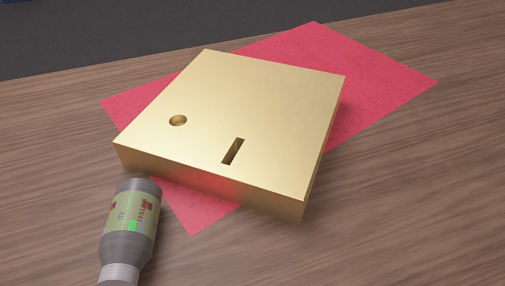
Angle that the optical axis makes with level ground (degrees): 45
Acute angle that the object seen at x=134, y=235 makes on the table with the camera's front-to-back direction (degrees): 2
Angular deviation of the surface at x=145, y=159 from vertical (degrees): 0
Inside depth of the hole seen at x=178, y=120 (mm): 12
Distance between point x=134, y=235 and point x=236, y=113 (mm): 175
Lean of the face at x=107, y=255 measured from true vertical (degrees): 53
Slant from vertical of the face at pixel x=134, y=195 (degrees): 77
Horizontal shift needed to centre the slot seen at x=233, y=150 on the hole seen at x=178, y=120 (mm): 82
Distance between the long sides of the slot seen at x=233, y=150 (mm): 10
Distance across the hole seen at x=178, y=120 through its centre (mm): 21
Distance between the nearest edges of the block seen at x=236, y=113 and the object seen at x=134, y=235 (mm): 26
